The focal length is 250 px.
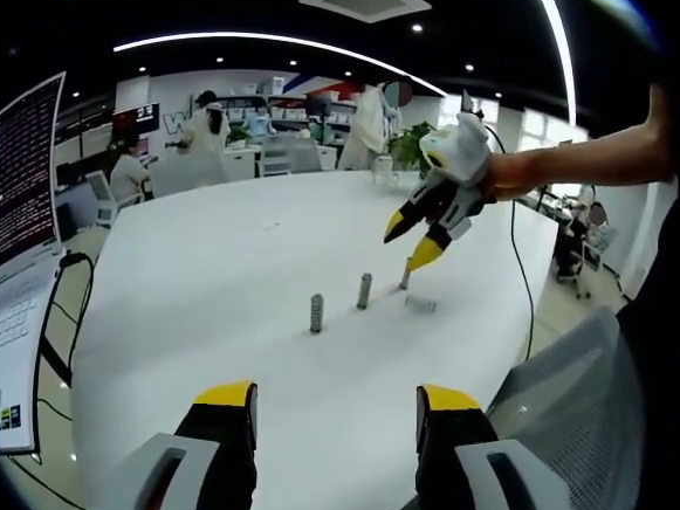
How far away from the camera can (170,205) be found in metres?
0.76

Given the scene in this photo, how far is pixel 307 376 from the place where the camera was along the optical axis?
25.3 cm

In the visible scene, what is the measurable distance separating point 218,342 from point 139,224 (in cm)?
63.0

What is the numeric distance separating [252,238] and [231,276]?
15.7cm

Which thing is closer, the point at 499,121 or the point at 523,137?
the point at 523,137

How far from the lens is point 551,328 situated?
5.038 feet

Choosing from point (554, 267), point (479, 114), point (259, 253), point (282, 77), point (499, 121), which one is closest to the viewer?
point (259, 253)

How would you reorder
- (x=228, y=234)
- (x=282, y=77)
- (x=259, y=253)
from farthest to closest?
(x=282, y=77) > (x=228, y=234) > (x=259, y=253)

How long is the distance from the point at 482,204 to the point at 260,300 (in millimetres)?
342

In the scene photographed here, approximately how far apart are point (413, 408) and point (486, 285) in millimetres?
339

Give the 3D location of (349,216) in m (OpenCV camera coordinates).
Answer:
(0.027, -0.111, 0.713)

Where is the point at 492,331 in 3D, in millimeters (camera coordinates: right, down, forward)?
(247, 120, 333)

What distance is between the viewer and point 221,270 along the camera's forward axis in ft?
1.38

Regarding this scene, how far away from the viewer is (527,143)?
3770 millimetres

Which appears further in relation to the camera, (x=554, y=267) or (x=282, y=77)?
(x=282, y=77)

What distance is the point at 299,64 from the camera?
4.59 meters

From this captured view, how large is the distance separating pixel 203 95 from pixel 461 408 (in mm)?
2933

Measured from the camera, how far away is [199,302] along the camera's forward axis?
339 mm

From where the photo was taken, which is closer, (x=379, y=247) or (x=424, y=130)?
(x=379, y=247)

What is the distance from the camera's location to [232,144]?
315.0 centimetres

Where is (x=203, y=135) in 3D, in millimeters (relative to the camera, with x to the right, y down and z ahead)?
(-1305, -1180, 1922)

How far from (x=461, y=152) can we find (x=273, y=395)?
1.094 feet

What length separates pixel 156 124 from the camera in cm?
207.8
